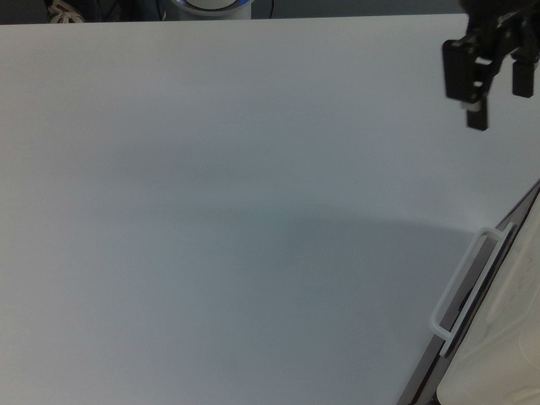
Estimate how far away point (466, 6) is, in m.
0.526
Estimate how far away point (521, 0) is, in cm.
50.0
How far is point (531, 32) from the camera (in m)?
0.555
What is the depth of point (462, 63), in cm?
52.4
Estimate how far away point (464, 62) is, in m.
0.521
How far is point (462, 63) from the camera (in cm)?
52.4
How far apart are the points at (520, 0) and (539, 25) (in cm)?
9.6
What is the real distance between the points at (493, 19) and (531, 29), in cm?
5.7
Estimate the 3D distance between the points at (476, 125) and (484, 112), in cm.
1.5
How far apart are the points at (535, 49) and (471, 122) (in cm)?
9.8
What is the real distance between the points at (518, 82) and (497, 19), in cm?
10.9
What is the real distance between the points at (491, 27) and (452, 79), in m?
0.056
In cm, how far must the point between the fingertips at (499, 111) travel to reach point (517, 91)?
3.6
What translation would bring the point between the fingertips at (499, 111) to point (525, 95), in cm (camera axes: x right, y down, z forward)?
3.1, -1.9, 0.7
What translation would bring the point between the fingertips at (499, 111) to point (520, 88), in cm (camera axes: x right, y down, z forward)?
2.6, -2.6, 0.7
